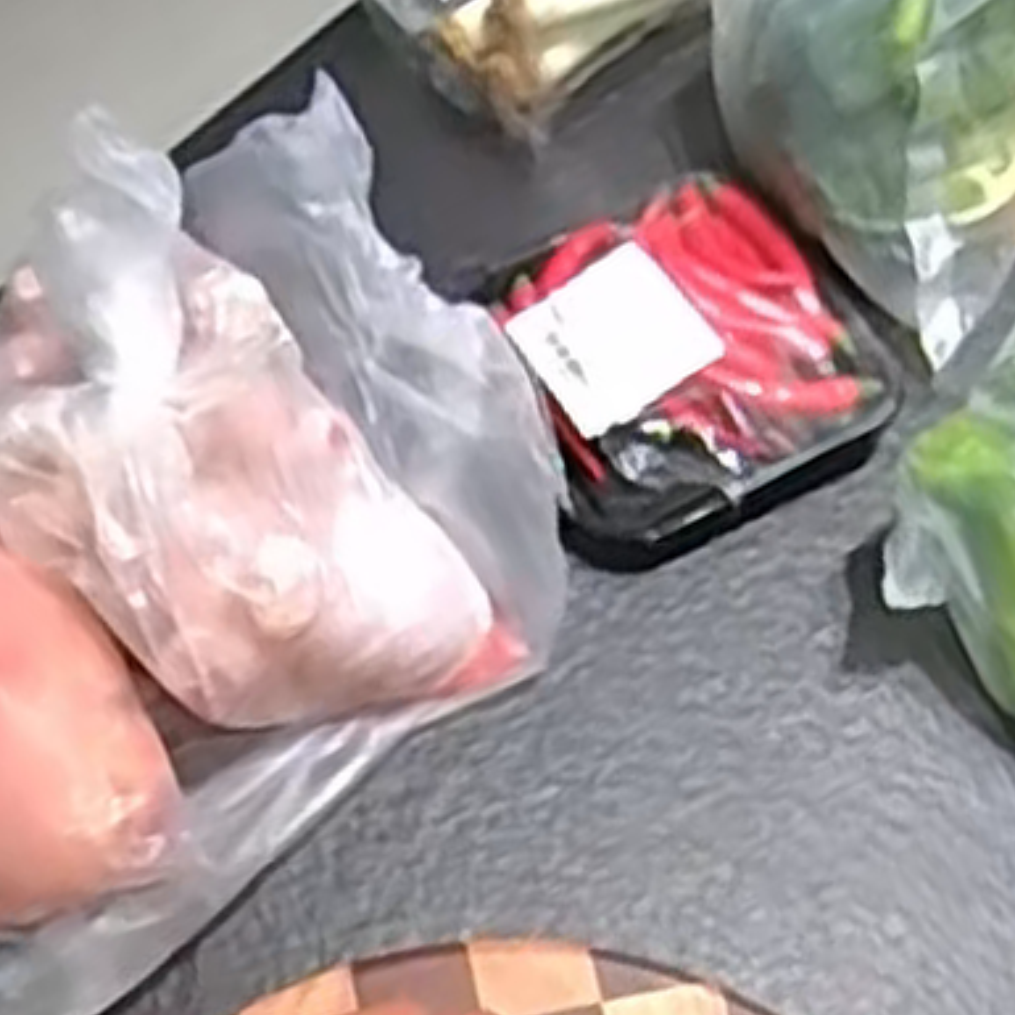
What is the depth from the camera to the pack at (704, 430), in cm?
70.3
